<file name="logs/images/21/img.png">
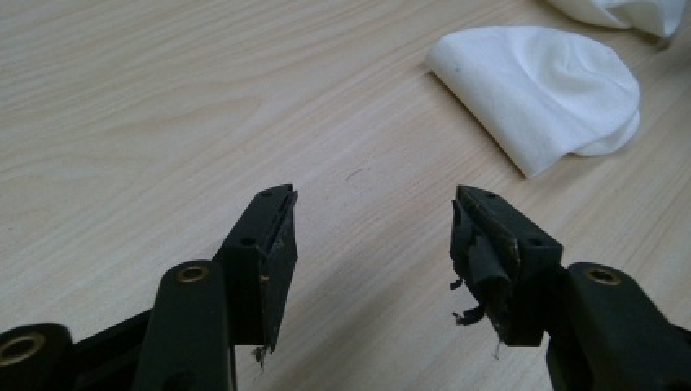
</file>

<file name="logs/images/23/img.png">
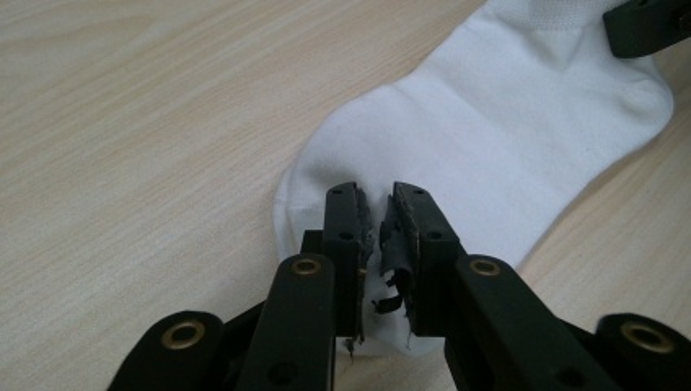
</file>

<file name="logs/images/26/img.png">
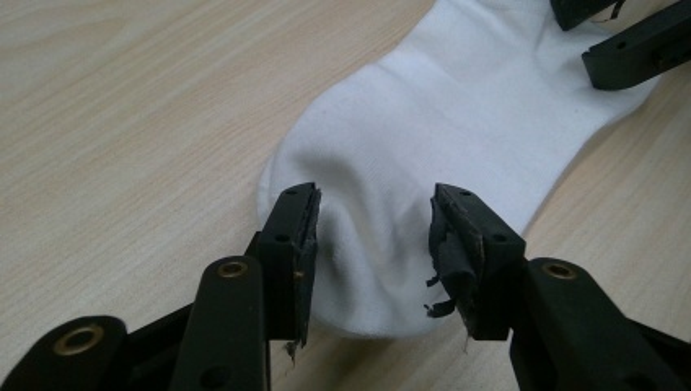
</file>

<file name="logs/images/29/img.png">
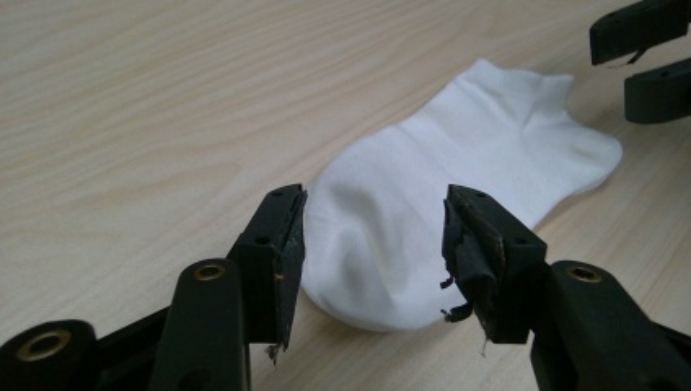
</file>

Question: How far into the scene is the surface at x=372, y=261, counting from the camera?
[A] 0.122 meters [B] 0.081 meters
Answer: [A] 0.122 meters

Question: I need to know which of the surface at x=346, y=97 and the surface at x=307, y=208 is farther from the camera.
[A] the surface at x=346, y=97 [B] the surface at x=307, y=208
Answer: [A] the surface at x=346, y=97

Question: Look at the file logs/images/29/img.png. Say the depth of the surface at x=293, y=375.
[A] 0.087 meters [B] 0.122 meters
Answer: [B] 0.122 meters

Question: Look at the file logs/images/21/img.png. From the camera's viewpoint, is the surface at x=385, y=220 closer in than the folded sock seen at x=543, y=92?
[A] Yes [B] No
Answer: [A] Yes

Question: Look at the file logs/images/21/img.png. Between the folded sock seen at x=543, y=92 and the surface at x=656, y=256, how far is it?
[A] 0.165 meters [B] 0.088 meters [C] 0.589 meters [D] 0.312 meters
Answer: [B] 0.088 meters

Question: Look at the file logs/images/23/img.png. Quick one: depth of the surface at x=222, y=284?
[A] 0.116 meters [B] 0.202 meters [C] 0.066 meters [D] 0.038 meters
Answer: [A] 0.116 meters

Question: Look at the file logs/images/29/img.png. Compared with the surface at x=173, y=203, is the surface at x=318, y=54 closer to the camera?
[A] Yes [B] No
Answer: [B] No

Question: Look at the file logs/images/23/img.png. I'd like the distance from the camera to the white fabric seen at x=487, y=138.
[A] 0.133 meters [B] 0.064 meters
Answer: [A] 0.133 meters

